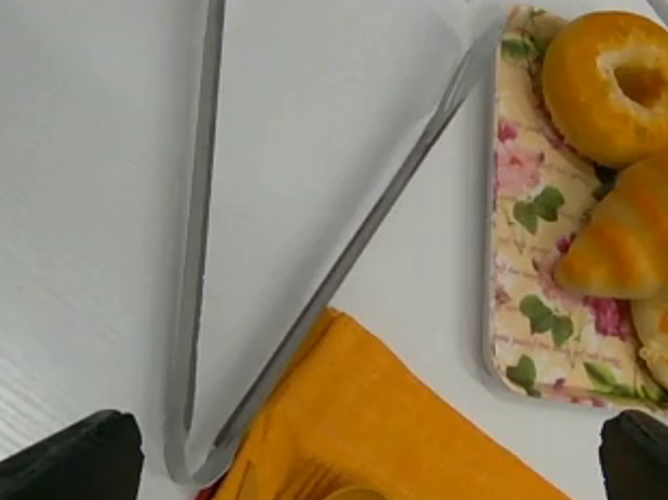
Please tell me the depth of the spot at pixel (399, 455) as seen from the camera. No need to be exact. Depth: 15 inches.
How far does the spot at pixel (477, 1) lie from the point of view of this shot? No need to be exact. Its depth is about 18 inches.
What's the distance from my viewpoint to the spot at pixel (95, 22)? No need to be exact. Estimated at 14 inches.
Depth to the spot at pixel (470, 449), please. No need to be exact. Roughly 15 inches.
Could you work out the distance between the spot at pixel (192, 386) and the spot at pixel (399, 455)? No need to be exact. 4 inches or so.
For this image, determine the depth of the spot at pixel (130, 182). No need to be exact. About 14 inches from the camera.
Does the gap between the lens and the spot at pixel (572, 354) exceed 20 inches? No.
